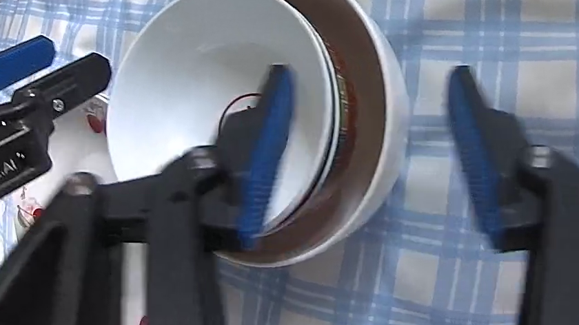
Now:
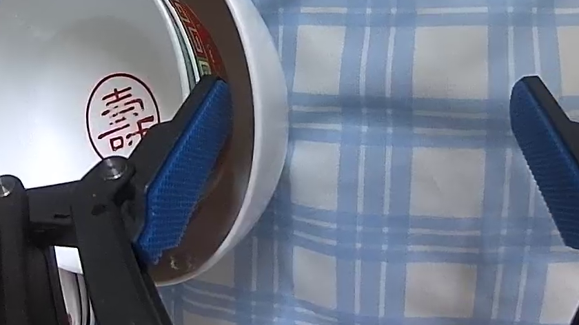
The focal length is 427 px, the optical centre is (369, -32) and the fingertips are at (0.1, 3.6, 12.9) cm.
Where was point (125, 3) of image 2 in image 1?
[274, 34]
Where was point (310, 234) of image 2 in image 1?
[418, 236]
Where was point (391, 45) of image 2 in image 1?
[499, 76]
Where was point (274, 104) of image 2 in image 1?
[399, 125]
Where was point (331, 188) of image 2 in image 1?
[442, 195]
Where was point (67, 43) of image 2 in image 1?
[212, 64]
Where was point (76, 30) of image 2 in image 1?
[222, 54]
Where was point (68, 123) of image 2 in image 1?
[209, 131]
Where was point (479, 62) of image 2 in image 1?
[569, 89]
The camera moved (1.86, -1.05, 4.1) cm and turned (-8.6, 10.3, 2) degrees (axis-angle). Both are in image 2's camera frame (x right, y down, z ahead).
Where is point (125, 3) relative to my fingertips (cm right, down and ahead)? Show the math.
Same point in image 1: (274, 34)
Lens distortion: too large to triangulate
Estimated depth ≈ 13.4 cm
Right of the camera ≈ -8.7 cm
Down from the camera ≈ 1.2 cm
Offset = (right, down, depth) - fingertips = (-8.7, 1.2, 13.4) - (0.1, 3.6, 12.9) = (-8.8, -2.4, 0.5) cm
Would the fingertips close on that exact spot? no
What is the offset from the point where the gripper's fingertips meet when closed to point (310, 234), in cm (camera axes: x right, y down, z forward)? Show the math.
Same point in image 1: (418, 236)
Lens distortion: significant, but it mostly cancels in the depth
With the camera's turn undone = (418, 236) rotated by (8.6, -10.3, -2) degrees = (348, 152)
Disparity in y = 152 - 234 = -82 px
Pixels from centre = 152 - (-32) = 184 px
Depth = (focal length × move down - pixels from centre × move ahead) / disparity = (427 × (-1.05) - 184 × 4.1) / (-82) = (-448.35 - 754.4) / (-82) = -1202.75 / (-82) = 14.7 cm
Right of the camera ≈ -2.4 cm
Down from the camera ≈ 10.8 cm
Offset = (right, down, depth) - fingertips = (-2.4, 10.8, 14.7) - (0.1, 3.6, 12.9) = (-2.5, 7.2, 1.8) cm
Would the fingertips close on that exact spot? no
